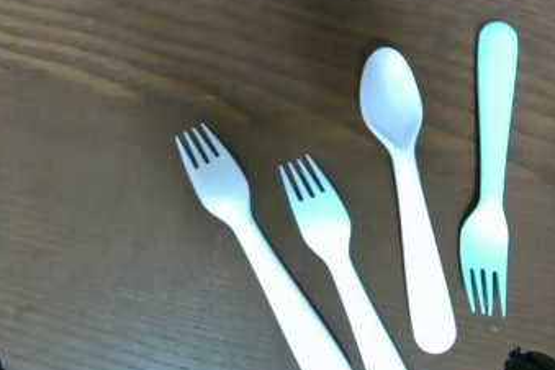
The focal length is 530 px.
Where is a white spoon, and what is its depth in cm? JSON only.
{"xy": [393, 110], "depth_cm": 29.0}
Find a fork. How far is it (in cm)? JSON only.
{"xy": [320, 213], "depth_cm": 27.7}
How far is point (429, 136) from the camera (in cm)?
29.1
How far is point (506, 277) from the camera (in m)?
0.278
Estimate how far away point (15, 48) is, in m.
0.293
